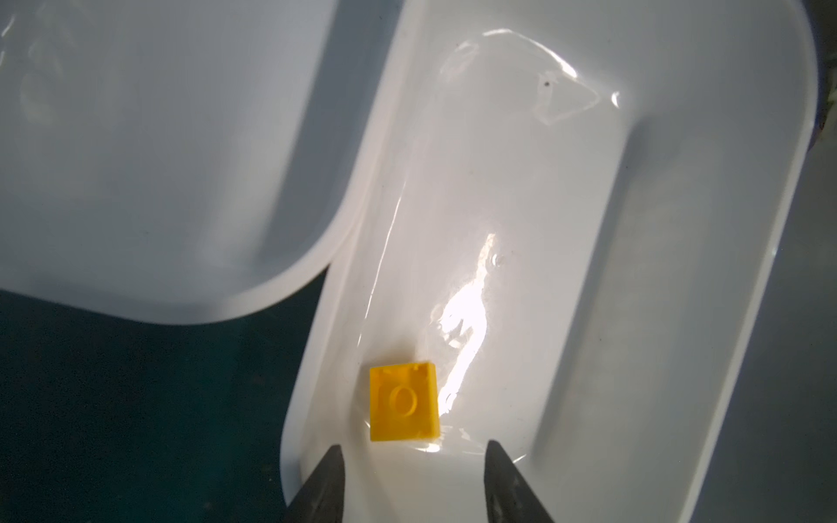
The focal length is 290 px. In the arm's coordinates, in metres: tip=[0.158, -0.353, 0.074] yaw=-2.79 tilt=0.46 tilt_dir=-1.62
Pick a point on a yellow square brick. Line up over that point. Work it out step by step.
Yellow square brick: pixel (402, 385)
Where the gripper would land: (399, 415)
Error right in the picture ≈ 0.002 m
Error up in the picture ≈ 0.011 m
Picture right, in the arm's axes = (cos(yaw), sin(yaw)) = (cos(-2.79), sin(-2.79)) = (-0.939, -0.344)
Picture up, in the arm's axes = (-sin(yaw), cos(yaw)) = (0.344, -0.939)
Move = error right × picture right + error up × picture up = 0.002 × (-0.939, -0.344) + 0.011 × (0.344, -0.939) = (0.002, -0.011) m
Goal = tip + move = (0.158, -0.353) + (0.002, -0.011) = (0.160, -0.364) m
Length of the move = √(0.002² + (-0.011)²) = 0.011 m
Lined up before the move (within 0.02 m)? 0.011 < 0.02, so yes
